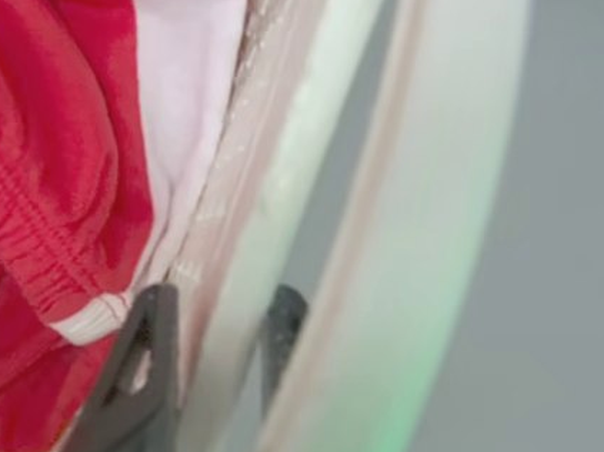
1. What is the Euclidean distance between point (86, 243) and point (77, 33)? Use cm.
Estimated: 5.2 cm.
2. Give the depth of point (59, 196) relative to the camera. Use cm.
Point (59, 196) sits about 16.7 cm away.
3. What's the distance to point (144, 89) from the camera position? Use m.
0.175 m or so.
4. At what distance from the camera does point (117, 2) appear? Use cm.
Approximately 17.3 cm.
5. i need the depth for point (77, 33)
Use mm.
The depth is 173 mm.
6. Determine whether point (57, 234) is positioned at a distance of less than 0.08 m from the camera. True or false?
False
